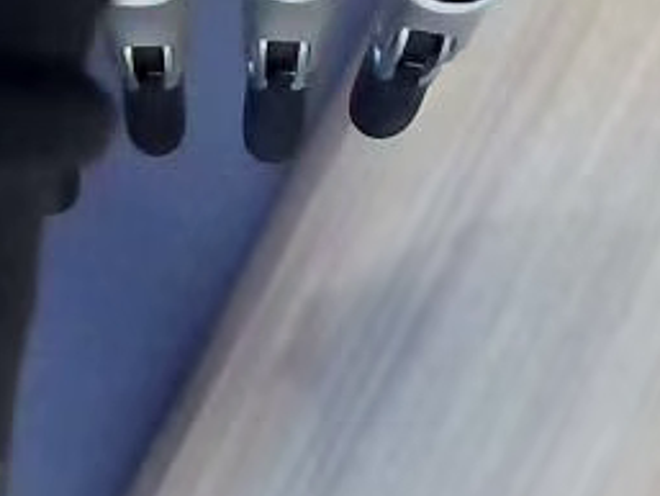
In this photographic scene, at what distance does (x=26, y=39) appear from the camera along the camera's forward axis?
53 millimetres

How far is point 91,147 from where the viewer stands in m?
0.059

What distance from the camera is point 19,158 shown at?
0.052 meters

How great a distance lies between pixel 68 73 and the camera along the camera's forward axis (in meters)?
0.056
